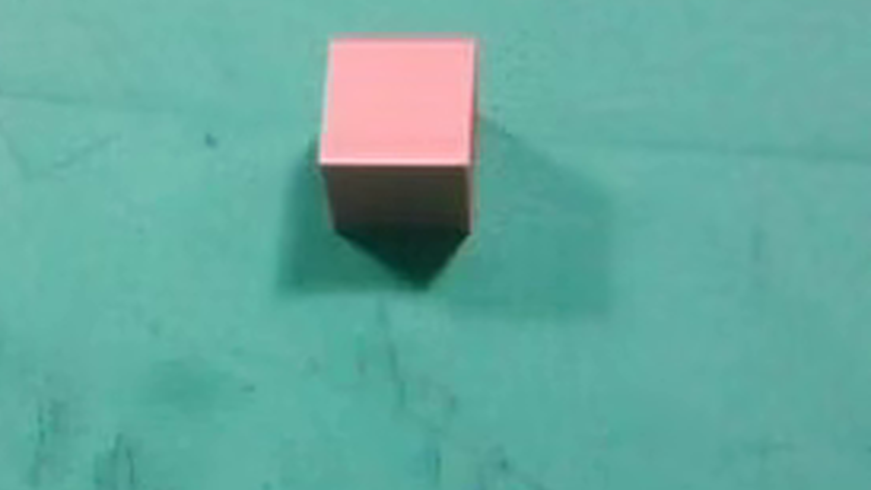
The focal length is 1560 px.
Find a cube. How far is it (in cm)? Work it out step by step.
Pixel: (402, 93)
Edge pixels: (395, 225), (401, 38)
Size in the image = √((401 - 395)² + (225 - 38)²) = 187 px
Actual size ≈ 3.9 cm
Depth = focal length · actual size / size in the image = 1560 · 3.9 / 187 = 32.5 cm
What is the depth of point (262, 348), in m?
0.340
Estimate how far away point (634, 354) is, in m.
0.326
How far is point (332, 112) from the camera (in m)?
0.325
